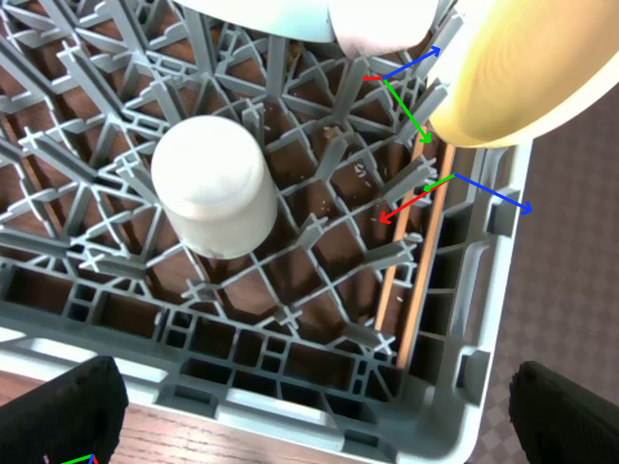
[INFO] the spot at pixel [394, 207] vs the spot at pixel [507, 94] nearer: The spot at pixel [507, 94]
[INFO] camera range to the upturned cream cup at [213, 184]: 211 millimetres
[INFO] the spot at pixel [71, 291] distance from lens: 285 millimetres
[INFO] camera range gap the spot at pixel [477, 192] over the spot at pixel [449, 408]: 42 millimetres
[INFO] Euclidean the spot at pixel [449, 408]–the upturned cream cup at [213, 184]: 182 millimetres
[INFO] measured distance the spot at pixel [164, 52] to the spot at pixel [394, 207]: 217 millimetres
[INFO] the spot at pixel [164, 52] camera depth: 329 millimetres
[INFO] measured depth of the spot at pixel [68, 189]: 300 millimetres
